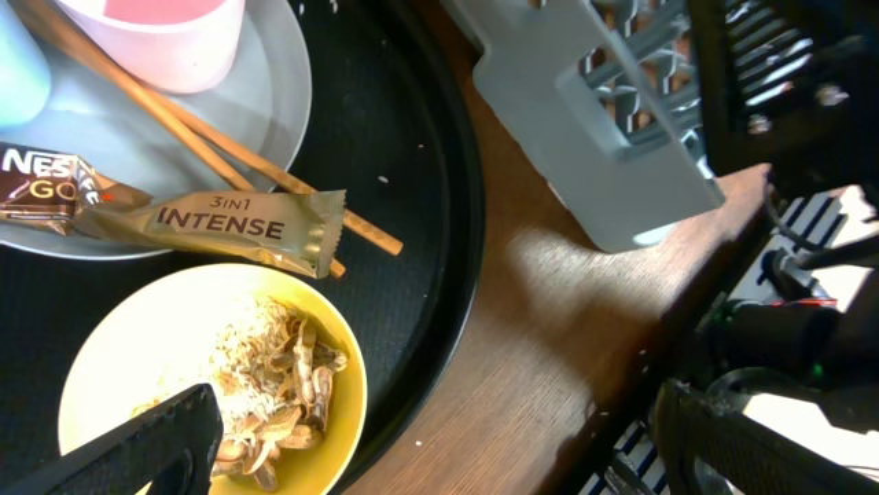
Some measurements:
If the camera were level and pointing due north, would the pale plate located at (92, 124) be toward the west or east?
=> west
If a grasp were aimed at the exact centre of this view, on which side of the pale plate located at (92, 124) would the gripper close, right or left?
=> right
